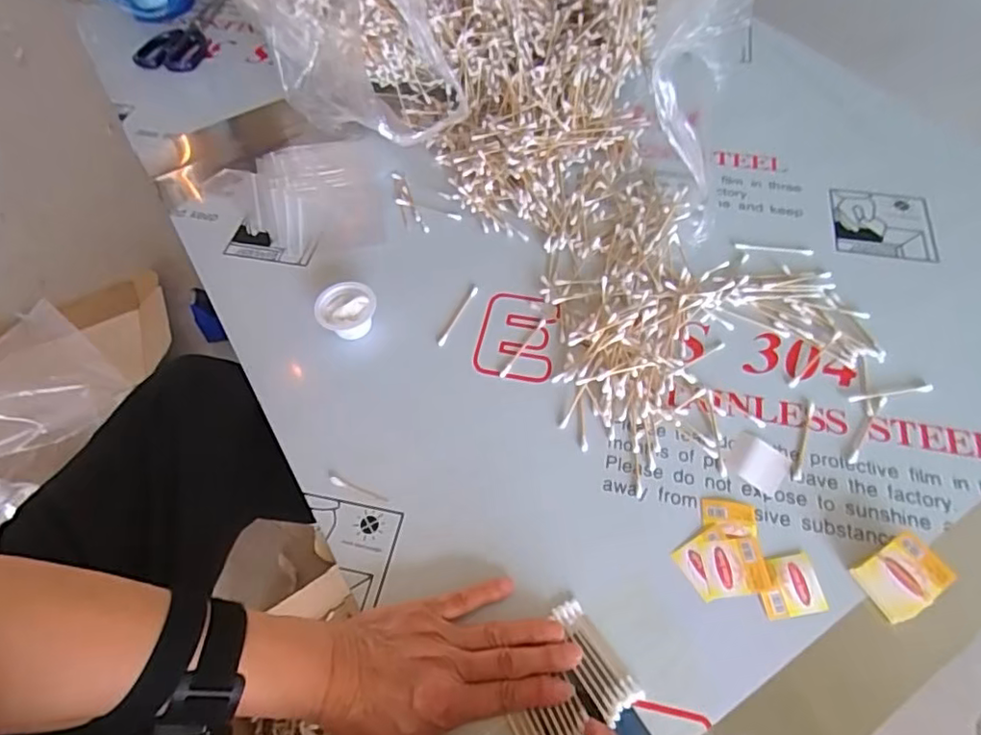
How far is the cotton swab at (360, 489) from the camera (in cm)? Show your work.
Edges: (329, 478), (387, 500)
Physical size ≈ 5.0 cm
Apparent size = √((387 − 329)² + (500 − 478)²) = 62 px
Focal length ≈ 590 px
Distance = focal length × physical size / apparent size = 590 × 5.0 / 62 = 47.6 cm
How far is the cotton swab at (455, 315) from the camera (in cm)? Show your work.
Edges: (476, 285), (437, 346)
Physical size ≈ 6.8 cm
Apparent size = √((476 − 437)² + (346 − 285)²) = 72 px
Distance = focal length × physical size / apparent size = 590 × 6.8 / 72 = 55.7 cm
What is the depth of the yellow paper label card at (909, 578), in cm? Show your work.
Edges: (873, 603), (935, 553)
Physical size ≈ 5.6 cm
Apparent size = √((935 − 873)² + (603 − 553)²) = 80 px
Distance = focal length × physical size / apparent size = 590 × 5.6 / 80 = 41.3 cm
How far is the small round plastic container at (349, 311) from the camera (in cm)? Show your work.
Edges: (313, 308), (376, 308)
Physical size ≈ 5.8 cm
Apparent size = 376 − 313 = 63 px
Distance = focal length × physical size / apparent size = 590 × 5.8 / 63 = 54.3 cm
